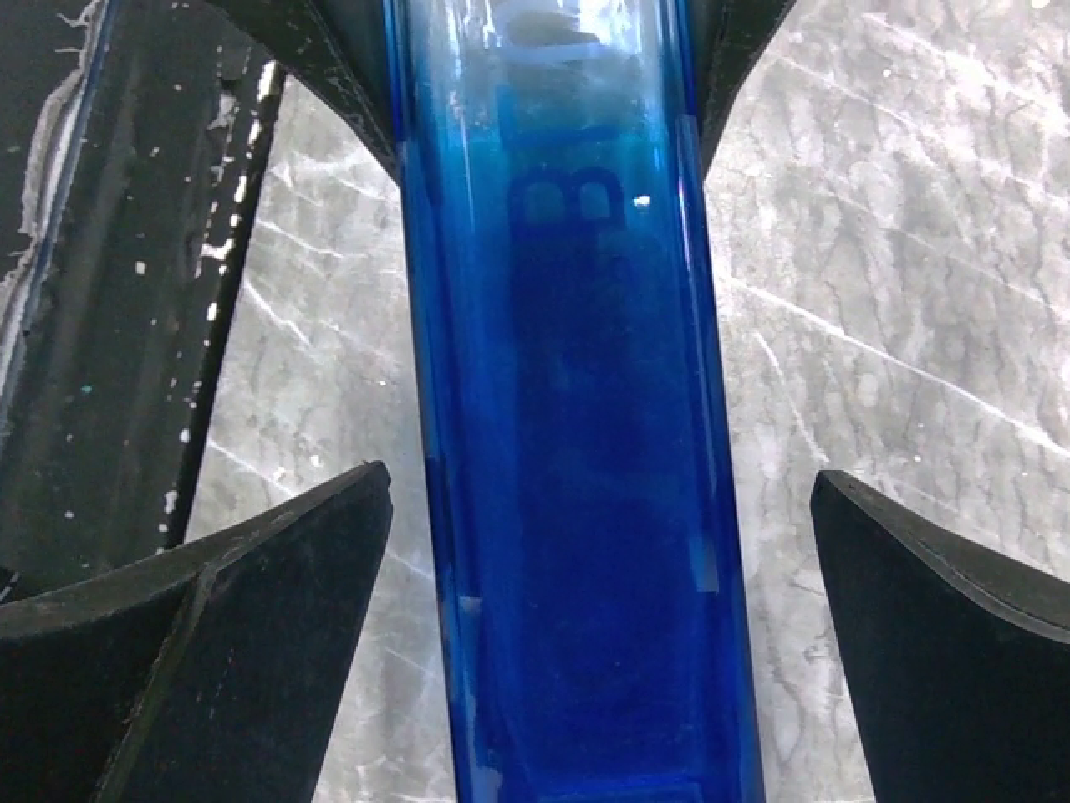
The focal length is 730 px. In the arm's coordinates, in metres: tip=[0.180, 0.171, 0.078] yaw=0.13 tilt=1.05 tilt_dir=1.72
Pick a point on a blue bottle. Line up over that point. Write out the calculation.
Blue bottle: pixel (587, 561)
Spot straight below the gripper: (595, 489)
Offset right in the image ~ 0.000 m
Offset up in the image ~ -0.013 m
Image right, in the arm's axes = (cos(yaw), sin(yaw)) = (cos(0.13), sin(0.13)) = (0.992, 0.130)
Image up, in the arm's axes = (-sin(yaw), cos(yaw)) = (-0.130, 0.992)
Move = offset right * image right + offset up * image up = 0.000 * (0.992, 0.130) + (-0.013) * (-0.130, 0.992) = (0.002, -0.013) m
Goal = tip + move = (0.180, 0.171) + (0.002, -0.013) = (0.182, 0.158) m
Length of the move = sqrt(0.002**2 + (-0.013)**2) = 0.013 m
Already lined up (within 0.02 m)? 0.013 < 0.02, so yes
